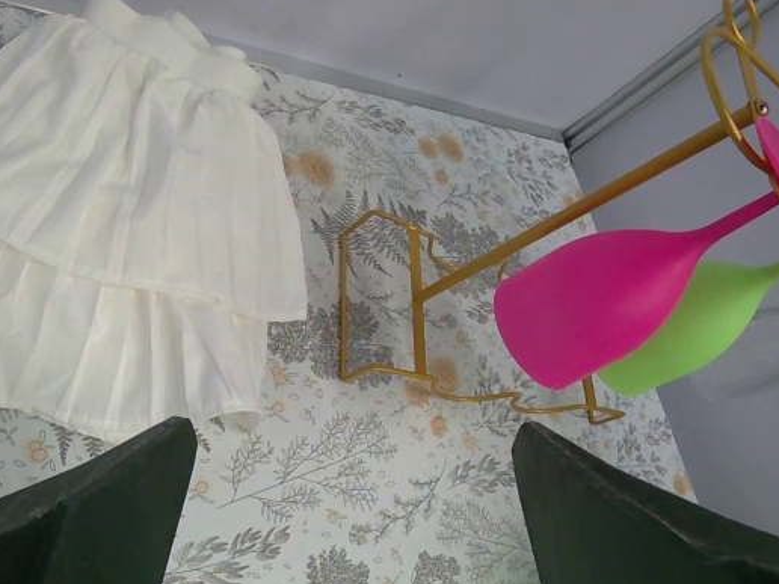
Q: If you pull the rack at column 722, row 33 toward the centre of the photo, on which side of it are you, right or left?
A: left
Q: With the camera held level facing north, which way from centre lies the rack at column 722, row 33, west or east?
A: east
